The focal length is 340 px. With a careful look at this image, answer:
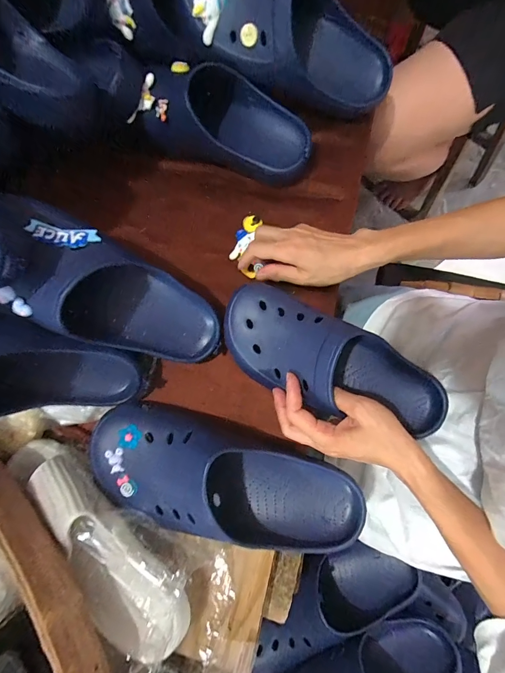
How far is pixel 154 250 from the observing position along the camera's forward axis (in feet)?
1.540

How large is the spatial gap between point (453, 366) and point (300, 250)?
0.253 metres

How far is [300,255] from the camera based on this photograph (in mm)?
376

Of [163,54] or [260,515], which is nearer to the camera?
[260,515]

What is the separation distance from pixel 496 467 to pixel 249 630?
1.011 feet

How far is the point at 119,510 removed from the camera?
1.169 feet

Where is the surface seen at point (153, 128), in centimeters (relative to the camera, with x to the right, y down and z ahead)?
(-13.2, -27.9, 45.0)

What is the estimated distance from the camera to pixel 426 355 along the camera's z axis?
45.8cm

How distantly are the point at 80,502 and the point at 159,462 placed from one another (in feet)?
0.266

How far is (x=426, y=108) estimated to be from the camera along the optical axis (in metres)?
0.544

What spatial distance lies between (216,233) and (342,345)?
0.835 ft

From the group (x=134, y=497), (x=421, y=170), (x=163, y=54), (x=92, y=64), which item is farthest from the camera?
(x=421, y=170)

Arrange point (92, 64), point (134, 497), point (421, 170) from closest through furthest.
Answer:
point (134, 497) < point (92, 64) < point (421, 170)

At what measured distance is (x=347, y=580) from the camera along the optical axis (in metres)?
0.532

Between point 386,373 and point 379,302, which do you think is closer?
point 386,373

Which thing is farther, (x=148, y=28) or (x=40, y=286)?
(x=148, y=28)

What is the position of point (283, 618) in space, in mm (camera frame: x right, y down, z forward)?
(37, 335, 399)

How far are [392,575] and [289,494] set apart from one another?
0.972ft

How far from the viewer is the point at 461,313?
48.9 centimetres

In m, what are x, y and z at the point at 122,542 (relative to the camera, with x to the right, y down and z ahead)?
(-0.129, 0.206, 0.335)

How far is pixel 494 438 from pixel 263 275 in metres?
0.286

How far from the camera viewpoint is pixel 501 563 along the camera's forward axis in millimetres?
285

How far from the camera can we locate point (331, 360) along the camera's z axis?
1.110 ft
